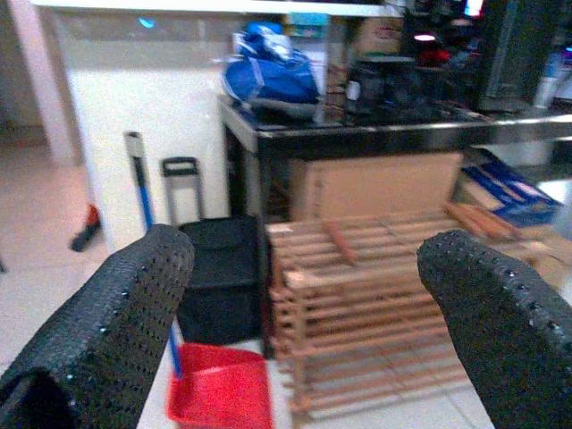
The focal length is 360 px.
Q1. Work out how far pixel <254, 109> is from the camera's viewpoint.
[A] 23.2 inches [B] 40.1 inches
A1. B

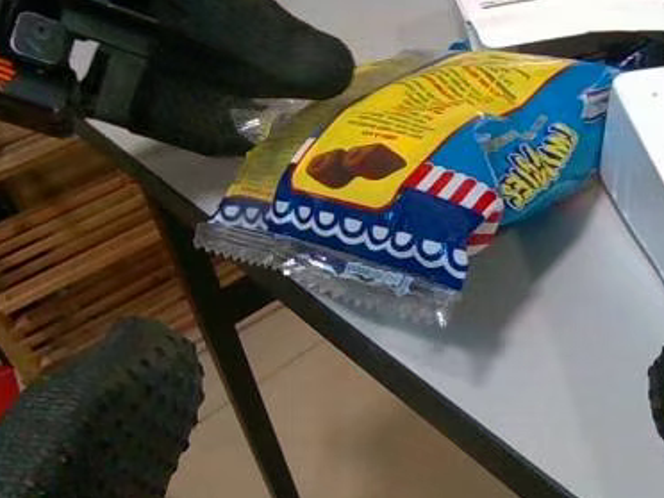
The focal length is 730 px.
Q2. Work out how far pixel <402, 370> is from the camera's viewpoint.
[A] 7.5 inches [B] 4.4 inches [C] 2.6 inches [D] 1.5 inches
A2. A

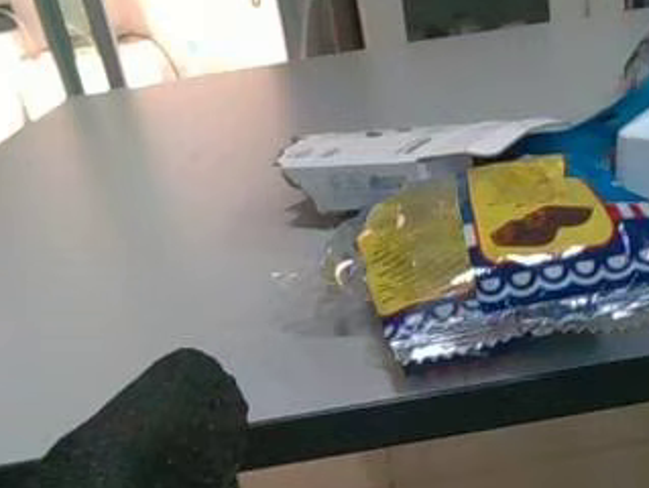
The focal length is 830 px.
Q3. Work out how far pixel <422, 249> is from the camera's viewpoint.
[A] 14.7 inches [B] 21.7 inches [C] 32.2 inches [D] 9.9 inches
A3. D

